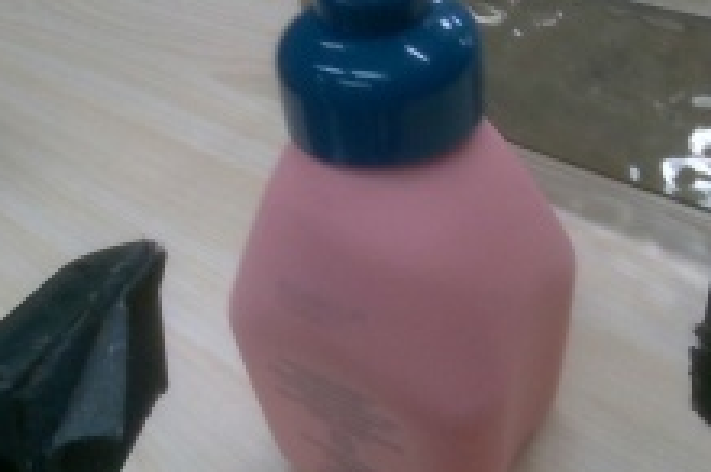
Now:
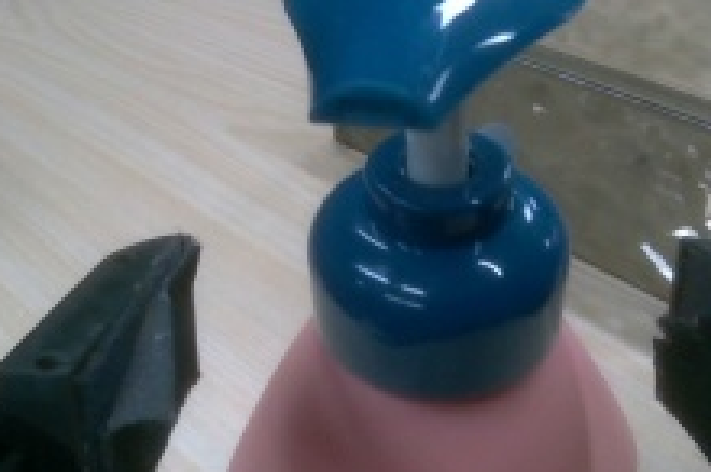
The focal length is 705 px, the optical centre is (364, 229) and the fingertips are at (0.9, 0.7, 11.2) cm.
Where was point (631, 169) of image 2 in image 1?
[582, 67]
